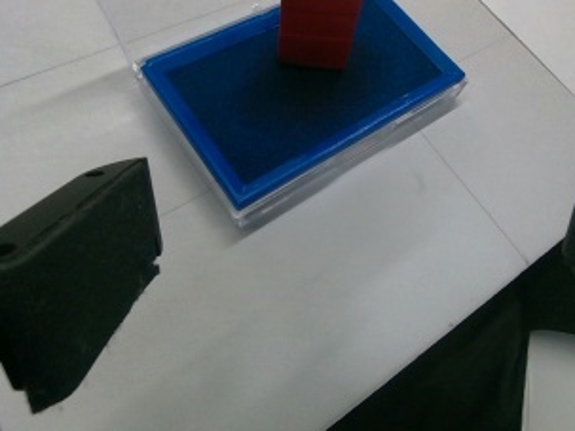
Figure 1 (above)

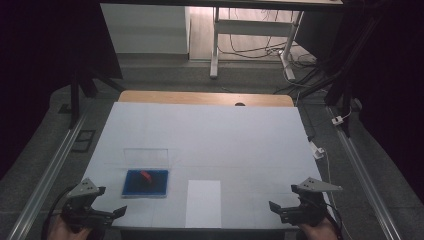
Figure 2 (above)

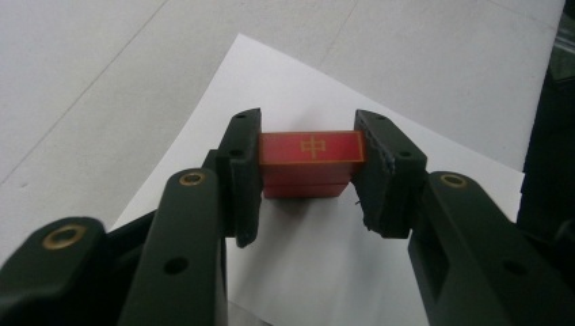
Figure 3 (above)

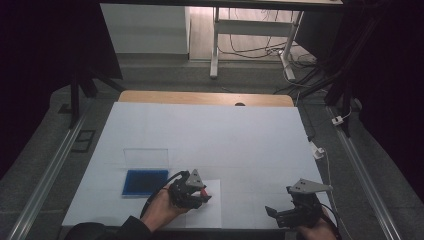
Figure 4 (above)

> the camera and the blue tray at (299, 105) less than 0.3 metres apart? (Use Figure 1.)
Yes
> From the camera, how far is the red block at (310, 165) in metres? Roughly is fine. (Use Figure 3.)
0.10
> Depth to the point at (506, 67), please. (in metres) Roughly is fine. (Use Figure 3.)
0.16
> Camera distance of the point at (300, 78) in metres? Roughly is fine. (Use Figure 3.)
0.15
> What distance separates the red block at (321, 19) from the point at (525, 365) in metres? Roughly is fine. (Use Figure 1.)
0.17
